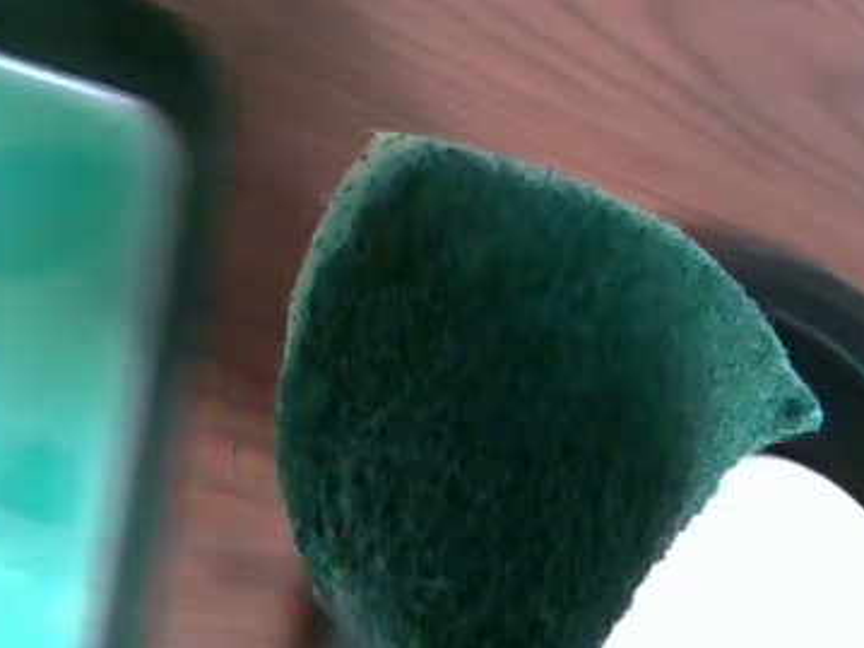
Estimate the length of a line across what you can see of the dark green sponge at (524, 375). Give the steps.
True size ≈ 4.9 cm
Endpoints: (339, 622), (644, 216)
Apparent size = √((644 - 339)² + (622 - 216)²) = 508 px
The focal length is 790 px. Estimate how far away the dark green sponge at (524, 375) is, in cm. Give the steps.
Distance = focal length · true size / apparent size = 790 · 4.9 / 508 = 7.6 cm
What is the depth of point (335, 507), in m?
0.073
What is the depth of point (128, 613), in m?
0.196
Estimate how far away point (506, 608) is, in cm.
7.0
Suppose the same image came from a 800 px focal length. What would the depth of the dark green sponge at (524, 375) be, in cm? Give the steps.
Distance = focal length · true size / apparent size = 800 · 4.9 / 508 = 7.7 cm
